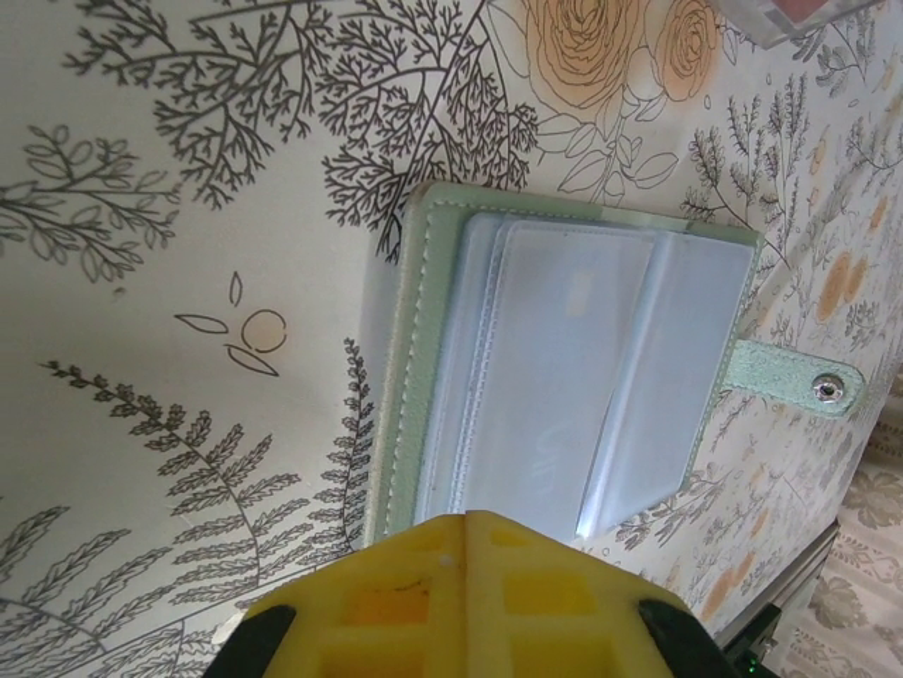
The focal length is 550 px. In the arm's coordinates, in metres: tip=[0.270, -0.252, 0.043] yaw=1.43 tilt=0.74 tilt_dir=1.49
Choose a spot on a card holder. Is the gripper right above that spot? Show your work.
Card holder: at (402, 355)
Spot straight below the gripper: (394, 485)
Offset right in the image ~ 0.006 m
Offset up in the image ~ 0.025 m
Image right, in the arm's axes = (cos(yaw), sin(yaw)) = (cos(1.43), sin(1.43)) = (0.140, 0.990)
Image up, in the arm's axes = (-sin(yaw), cos(yaw)) = (-0.990, 0.140)
Move = offset right * image right + offset up * image up = 0.006 * (0.140, 0.990) + 0.025 * (-0.990, 0.140) = (-0.024, 0.009) m
New position = tip + move = (0.270, -0.252) + (-0.024, 0.009) = (0.246, -0.243) m
Length of the move = sqrt((-0.024)**2 + 0.009**2) = 0.026 m
Lined up (within 0.02 m)? 0.026 >= 0.02, so no
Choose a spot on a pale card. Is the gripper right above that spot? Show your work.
Pale card: at (558, 383)
Spot straight below the gripper: (394, 485)
Offset right in the image ~ 0.045 m
Offset up in the image ~ 0.007 m
Image right, in the arm's axes = (cos(yaw), sin(yaw)) = (cos(1.43), sin(1.43)) = (0.140, 0.990)
Image up, in the arm's axes = (-sin(yaw), cos(yaw)) = (-0.990, 0.140)
Move = offset right * image right + offset up * image up = 0.045 * (0.140, 0.990) + 0.007 * (-0.990, 0.140) = (-0.001, 0.046) m
New position = tip + move = (0.270, -0.252) + (-0.001, 0.046) = (0.269, -0.206) m
Length of the move = sqrt((-0.001)**2 + 0.046**2) = 0.046 m
Lined up (within 0.02 m)? 0.046 >= 0.02, so no
